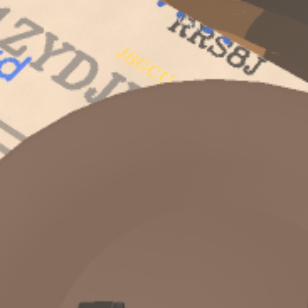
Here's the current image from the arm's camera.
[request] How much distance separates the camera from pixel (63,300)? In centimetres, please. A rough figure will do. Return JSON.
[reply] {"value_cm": 21}
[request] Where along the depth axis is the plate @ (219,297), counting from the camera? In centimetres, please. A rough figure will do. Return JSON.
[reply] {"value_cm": 21}
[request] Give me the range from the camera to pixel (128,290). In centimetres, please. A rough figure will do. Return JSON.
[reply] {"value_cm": 21}
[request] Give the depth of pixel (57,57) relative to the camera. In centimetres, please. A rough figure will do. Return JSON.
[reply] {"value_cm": 26}
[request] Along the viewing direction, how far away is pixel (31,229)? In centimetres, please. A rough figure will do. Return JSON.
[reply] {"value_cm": 21}
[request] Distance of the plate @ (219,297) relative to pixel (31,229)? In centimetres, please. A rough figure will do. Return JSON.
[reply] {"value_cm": 8}
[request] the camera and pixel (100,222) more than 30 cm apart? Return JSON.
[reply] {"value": false}
